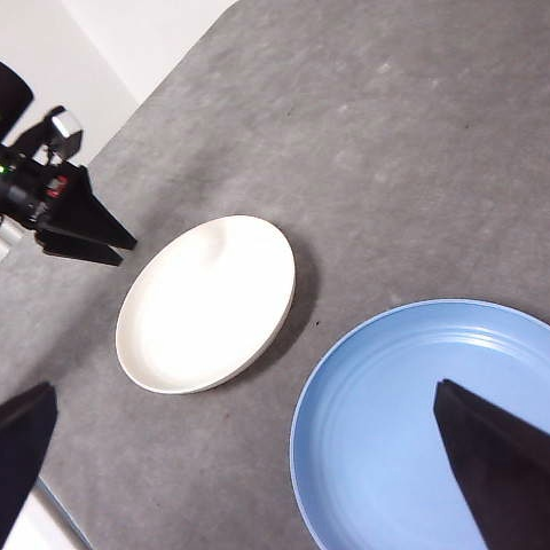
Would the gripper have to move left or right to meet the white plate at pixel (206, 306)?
Left.

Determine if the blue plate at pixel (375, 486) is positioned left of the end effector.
No.

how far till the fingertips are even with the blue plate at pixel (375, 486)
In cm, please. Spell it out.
Sixteen centimetres.

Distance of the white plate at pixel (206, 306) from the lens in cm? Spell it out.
Fifty-one centimetres.

